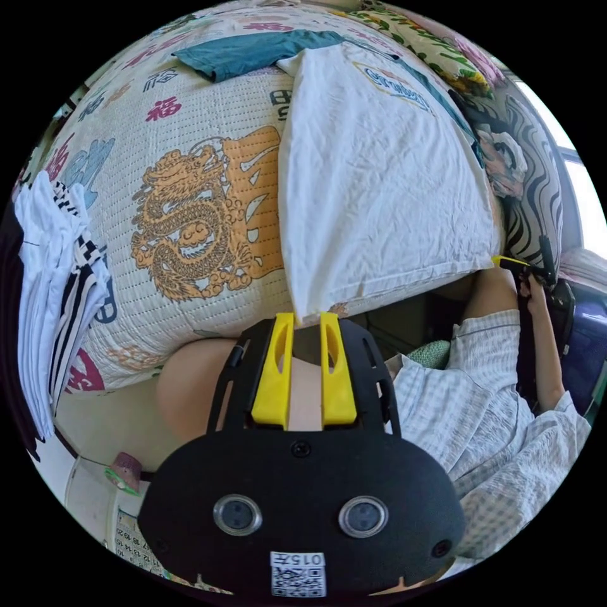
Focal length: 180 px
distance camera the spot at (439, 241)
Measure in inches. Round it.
9 inches.

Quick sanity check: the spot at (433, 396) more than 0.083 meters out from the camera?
Yep.

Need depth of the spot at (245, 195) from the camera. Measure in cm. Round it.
14 centimeters.

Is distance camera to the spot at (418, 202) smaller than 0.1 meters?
Nope.

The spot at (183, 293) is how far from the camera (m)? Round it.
0.14 meters.

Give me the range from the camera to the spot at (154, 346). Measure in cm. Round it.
15 centimeters.

